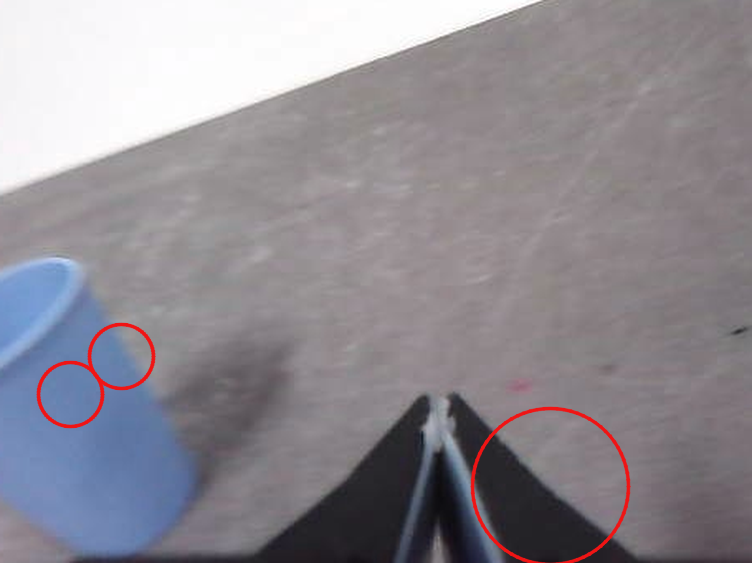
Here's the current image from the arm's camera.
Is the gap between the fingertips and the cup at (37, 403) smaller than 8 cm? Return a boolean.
False
